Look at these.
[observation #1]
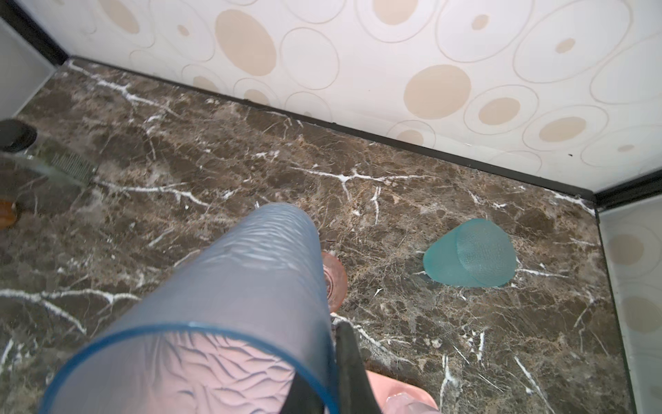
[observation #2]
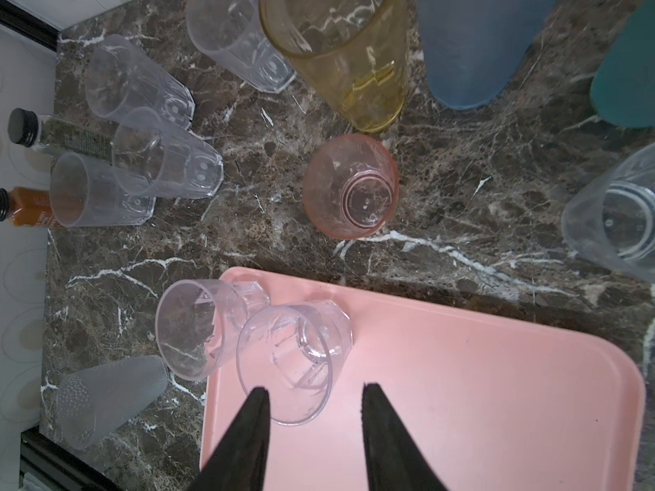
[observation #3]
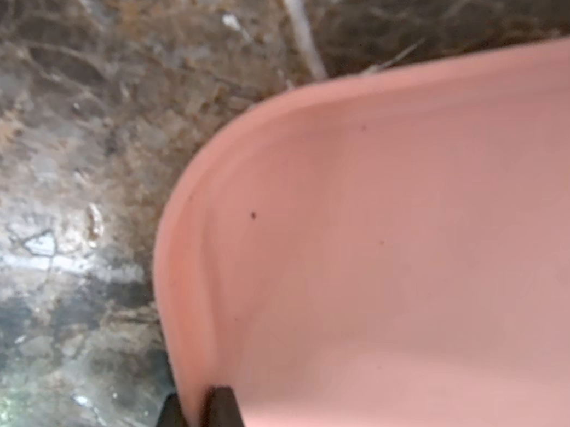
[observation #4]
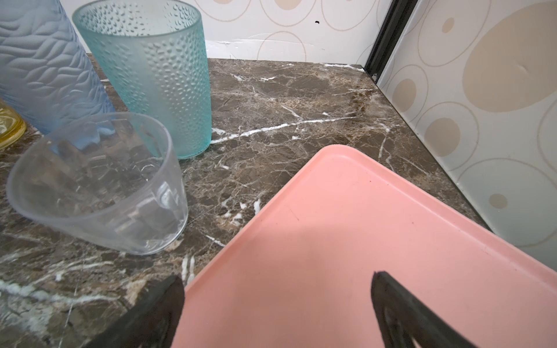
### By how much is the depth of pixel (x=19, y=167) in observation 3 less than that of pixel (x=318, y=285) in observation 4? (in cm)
8.7 centimeters

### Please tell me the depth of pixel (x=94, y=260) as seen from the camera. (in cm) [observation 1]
35.2 centimeters

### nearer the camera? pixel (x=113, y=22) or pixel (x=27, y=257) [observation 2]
Pixel (x=113, y=22)

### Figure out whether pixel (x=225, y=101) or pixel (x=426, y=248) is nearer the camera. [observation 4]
Pixel (x=426, y=248)

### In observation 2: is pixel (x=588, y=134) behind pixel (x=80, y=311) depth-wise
No

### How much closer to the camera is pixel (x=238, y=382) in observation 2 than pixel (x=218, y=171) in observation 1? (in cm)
8.8 centimeters

